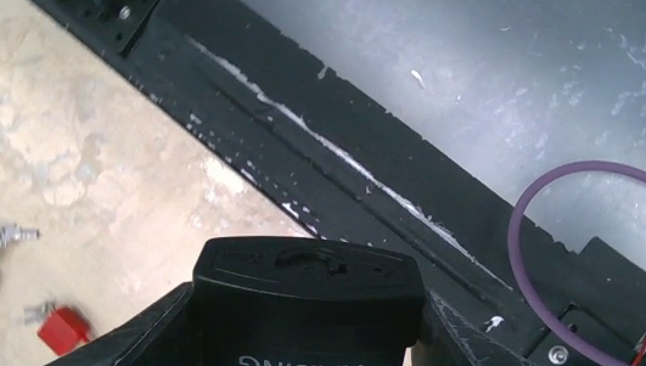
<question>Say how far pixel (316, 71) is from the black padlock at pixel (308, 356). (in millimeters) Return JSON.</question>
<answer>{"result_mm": 326}</answer>
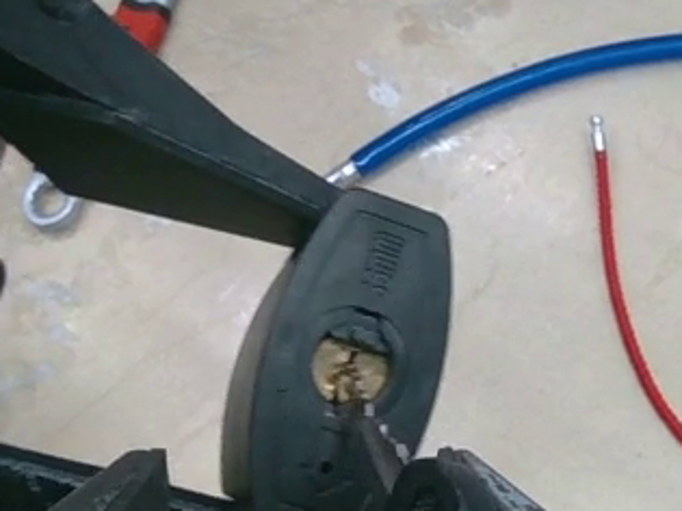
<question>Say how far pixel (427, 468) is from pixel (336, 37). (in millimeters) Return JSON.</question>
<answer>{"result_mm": 387}</answer>
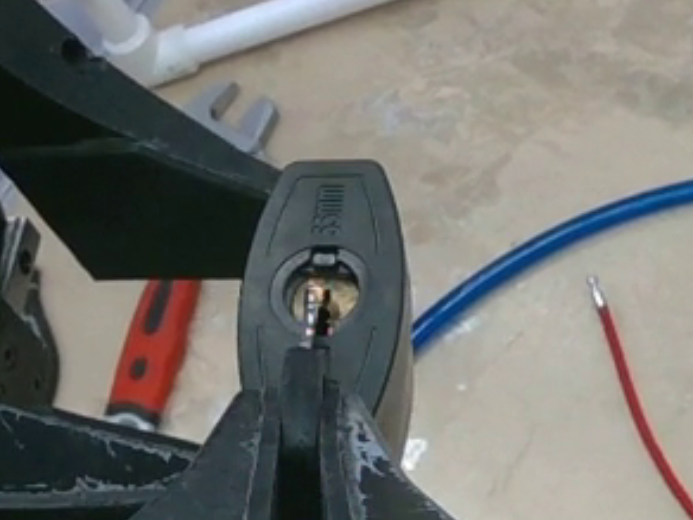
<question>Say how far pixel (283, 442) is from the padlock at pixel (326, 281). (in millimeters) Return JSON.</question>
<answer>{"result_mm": 65}</answer>
